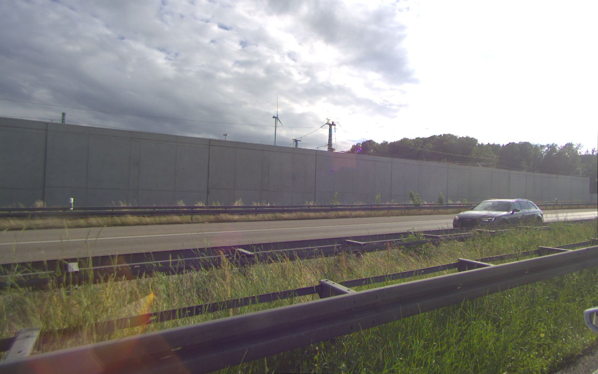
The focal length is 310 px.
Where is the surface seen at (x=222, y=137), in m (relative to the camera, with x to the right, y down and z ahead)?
(-6.38, -3.98, 24.71)

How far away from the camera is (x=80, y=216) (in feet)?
51.2

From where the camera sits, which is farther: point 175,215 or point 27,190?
point 27,190

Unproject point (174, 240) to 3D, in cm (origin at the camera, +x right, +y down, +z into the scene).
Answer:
(-406, 158, 984)

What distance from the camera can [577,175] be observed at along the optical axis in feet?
192

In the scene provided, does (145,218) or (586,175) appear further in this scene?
(586,175)

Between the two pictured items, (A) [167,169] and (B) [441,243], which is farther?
(A) [167,169]

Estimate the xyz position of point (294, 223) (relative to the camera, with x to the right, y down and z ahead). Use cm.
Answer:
(-35, 168, 1545)

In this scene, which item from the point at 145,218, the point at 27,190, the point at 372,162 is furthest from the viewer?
the point at 372,162

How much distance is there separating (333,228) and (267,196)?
14.2m

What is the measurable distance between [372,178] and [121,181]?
76.1 feet

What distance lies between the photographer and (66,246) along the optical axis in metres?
8.61

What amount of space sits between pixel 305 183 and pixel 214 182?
8.39 metres

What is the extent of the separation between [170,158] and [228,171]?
447 cm

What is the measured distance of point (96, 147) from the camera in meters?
20.4

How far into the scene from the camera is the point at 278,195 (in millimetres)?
27250

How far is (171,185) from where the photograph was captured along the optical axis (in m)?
22.8

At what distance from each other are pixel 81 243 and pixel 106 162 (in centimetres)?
1374

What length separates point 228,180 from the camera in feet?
81.9

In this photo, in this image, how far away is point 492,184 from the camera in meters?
44.7

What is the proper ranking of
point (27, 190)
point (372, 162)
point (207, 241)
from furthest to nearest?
point (372, 162), point (27, 190), point (207, 241)

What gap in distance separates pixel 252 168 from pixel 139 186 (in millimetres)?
8622

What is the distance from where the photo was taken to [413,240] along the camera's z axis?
583 cm
